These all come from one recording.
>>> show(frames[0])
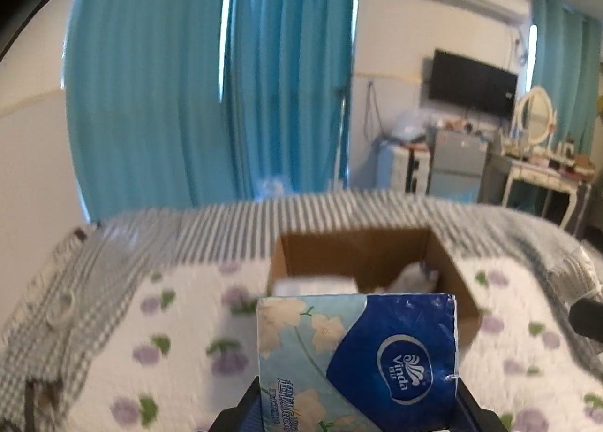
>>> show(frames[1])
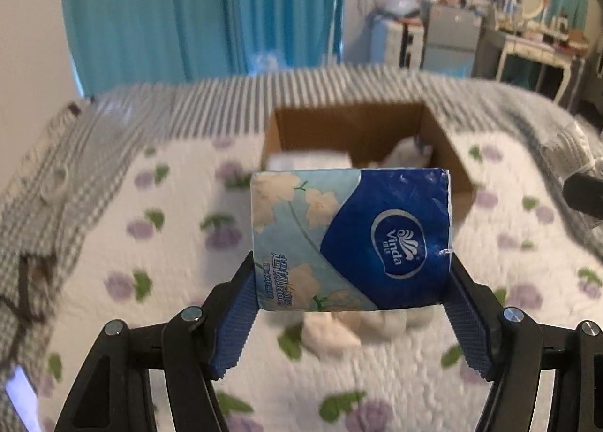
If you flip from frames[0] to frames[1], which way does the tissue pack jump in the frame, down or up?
up
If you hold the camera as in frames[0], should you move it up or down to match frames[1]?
down
